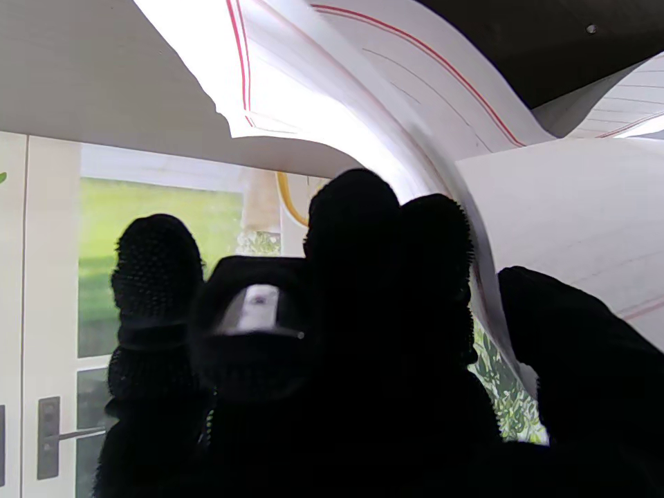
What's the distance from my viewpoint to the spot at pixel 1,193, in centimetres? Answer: roughly 33.0 cm
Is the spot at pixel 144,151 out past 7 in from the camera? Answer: yes
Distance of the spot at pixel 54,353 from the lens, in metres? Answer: roughly 0.351 m
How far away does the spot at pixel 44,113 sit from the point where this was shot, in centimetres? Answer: roughly 27.7 cm
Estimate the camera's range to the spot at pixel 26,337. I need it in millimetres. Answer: roughly 340 mm
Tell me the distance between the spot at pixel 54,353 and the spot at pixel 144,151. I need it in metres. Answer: roughly 0.219 m
